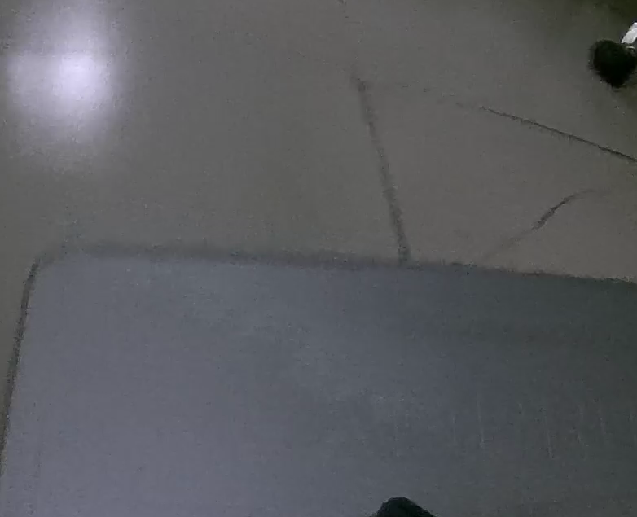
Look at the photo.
Input: Check if pixel 232,221 is closer to camera than the bare pale table at 353,416.
(A) Yes (B) No
Output: B
Input: Where along the depth axis is pixel 282,475, counting from the camera?
(A) 23.5 cm (B) 14.4 cm
Output: B
Input: Which of pixel 309,138 or pixel 425,326 is the shorter distance from the camera?
(A) pixel 425,326 (B) pixel 309,138
Output: A
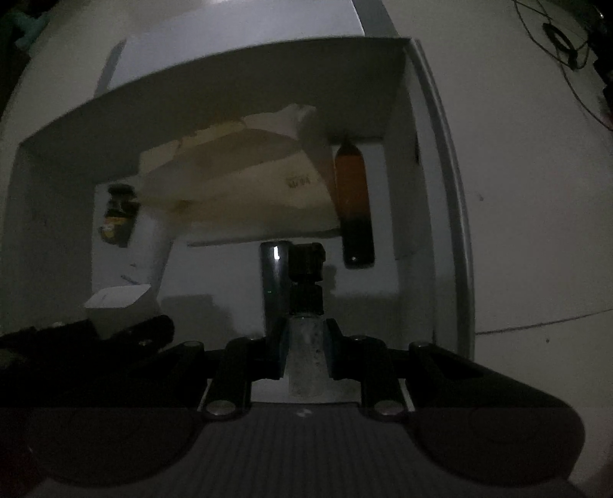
Input: Check if the amber bottle at 353,192 is closer to camera than pixel 272,173.
(A) No (B) Yes
Output: A
Input: Where along the depth axis is pixel 369,298, counting from the camera?
(A) 54.8 cm (B) 25.5 cm
Output: B
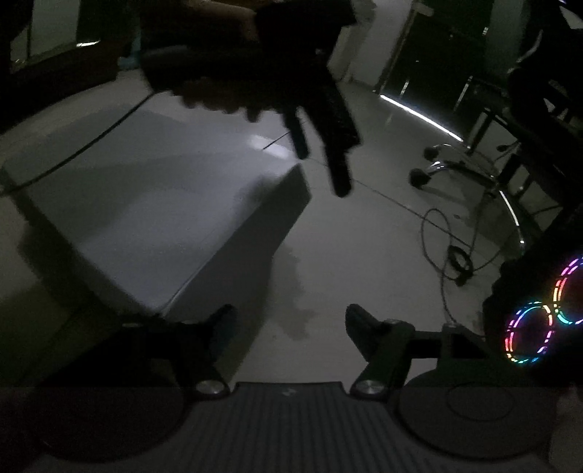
Input: Check if pixel 493,79 is closer to camera than pixel 315,268.
(A) Yes (B) No
Output: B
Input: Where along the depth axis is pixel 298,371, counting from the camera?
(A) 8.1 cm (B) 18.8 cm (C) 28.7 cm (D) 12.3 cm
Output: C
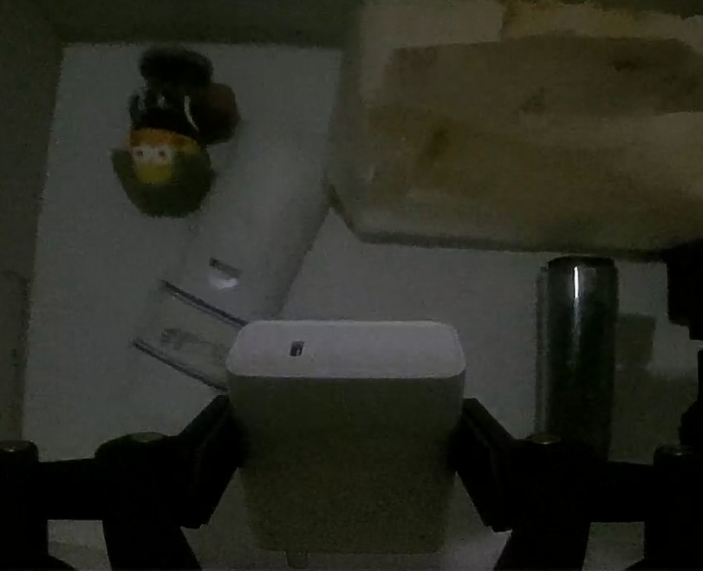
Input: Check if the white adapter at 347,396 is closer to camera than the metal cylinder at 579,347.
(A) Yes (B) No
Output: A
Input: Where along the depth axis is pixel 567,210, counting from the camera?
(A) 36.0 cm (B) 84.2 cm (C) 55.0 cm (D) 23.5 cm
Output: D
